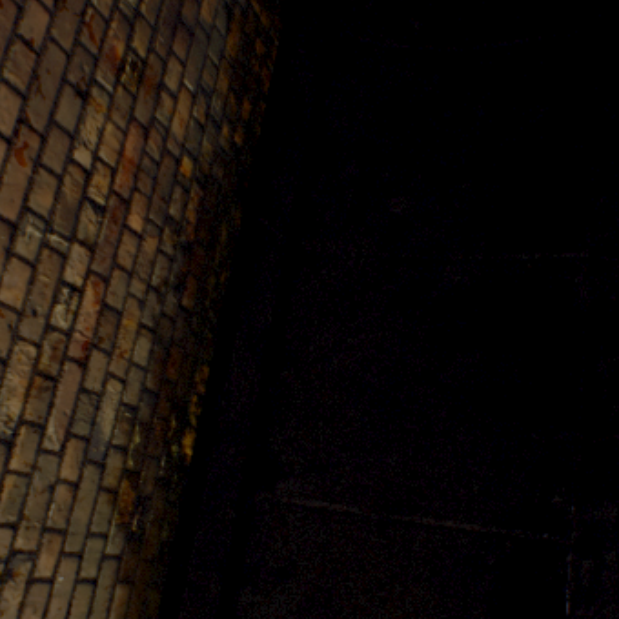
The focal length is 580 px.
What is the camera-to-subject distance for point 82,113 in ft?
6.85

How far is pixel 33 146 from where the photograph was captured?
1.91 meters

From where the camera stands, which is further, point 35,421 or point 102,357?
point 102,357

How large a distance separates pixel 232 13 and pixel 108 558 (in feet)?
7.95

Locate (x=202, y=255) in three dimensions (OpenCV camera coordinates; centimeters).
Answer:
(-46, -21, 260)

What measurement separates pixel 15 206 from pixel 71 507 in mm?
971

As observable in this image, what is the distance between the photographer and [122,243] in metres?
2.20

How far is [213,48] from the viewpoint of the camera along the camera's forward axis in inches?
109

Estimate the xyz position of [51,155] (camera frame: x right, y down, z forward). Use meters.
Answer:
(-0.82, -0.47, 1.96)

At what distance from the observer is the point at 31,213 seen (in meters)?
1.88

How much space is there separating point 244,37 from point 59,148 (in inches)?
52.9

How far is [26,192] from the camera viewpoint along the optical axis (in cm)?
187

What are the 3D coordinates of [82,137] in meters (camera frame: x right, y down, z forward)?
(-0.76, -0.55, 2.08)

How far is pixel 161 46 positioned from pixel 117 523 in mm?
1839

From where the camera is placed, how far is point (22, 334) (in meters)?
1.81

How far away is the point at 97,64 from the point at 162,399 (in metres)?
1.21

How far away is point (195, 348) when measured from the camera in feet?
8.25

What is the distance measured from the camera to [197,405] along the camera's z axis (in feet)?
8.21

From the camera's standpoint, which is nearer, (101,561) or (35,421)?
(35,421)

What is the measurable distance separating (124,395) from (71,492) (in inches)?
15.5
